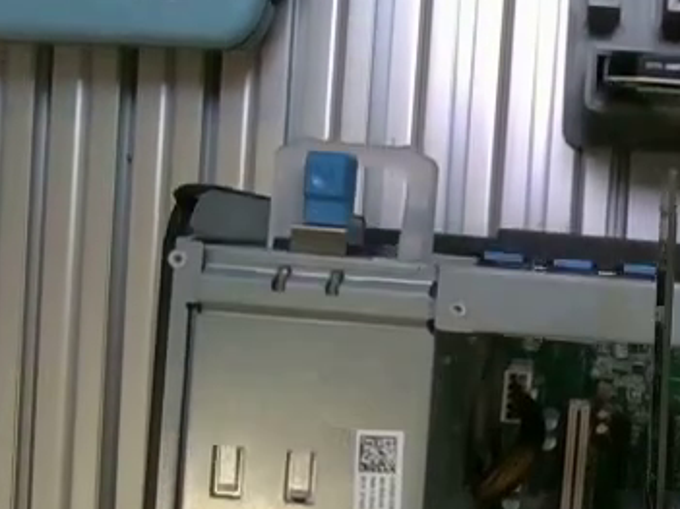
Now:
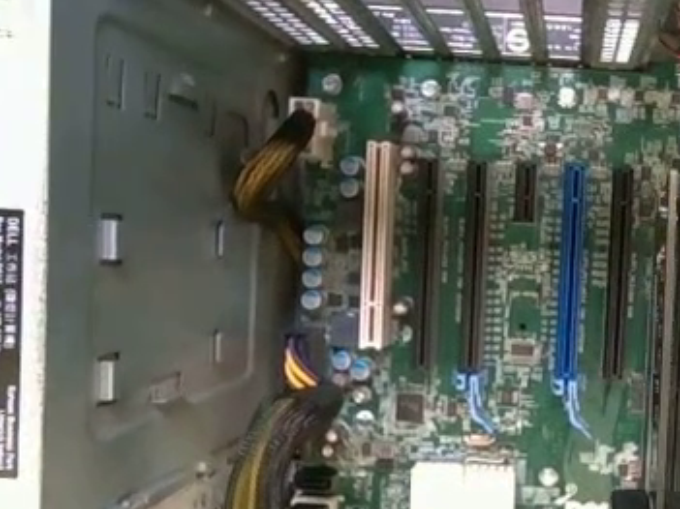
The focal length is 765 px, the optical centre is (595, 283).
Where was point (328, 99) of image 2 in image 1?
[527, 356]
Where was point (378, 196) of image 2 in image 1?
[577, 454]
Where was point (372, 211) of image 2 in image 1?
[571, 468]
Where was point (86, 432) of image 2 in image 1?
out of view
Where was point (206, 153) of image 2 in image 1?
[461, 459]
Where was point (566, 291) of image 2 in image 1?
out of view
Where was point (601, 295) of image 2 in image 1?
out of view
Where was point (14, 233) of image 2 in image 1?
out of view
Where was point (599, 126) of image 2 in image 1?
out of view
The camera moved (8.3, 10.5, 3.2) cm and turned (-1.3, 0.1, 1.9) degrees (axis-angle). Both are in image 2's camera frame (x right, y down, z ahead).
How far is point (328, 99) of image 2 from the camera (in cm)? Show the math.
Match in image 1: (527, 356)
Lens distortion: small
Corrected for the turn = (527, 356) rotated by (1.3, -0.1, -1.9) degrees = (528, 341)
Disparity in y = 341 - 99 = 242 px
Pixels from centre = 341 - 283 = 58 px
Depth = (focal length × move down - pixels from centre × move ahead) / disparity = (765 × 10.5 - 58 × 3.2) / 242 = (8032.5 - 185.6) / 242 = 7846.9 / 242 = 32.4 cm
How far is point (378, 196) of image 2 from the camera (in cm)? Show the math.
Match in image 1: (577, 454)
Lens distortion: small
Corrected for the turn = (577, 454) rotated by (1.3, -0.1, -1.9) degrees = (581, 436)
Disparity in y = 436 - 196 = 240 px
Pixels from centre = 436 - 283 = 153 px
Depth = (focal length × move down - pixels from centre × move ahead) / disparity = (765 × 10.5 - 153 × 3.2) / 240 = (8032.5 - 489.6) / 240 = 7542.9 / 240 = 31.4 cm
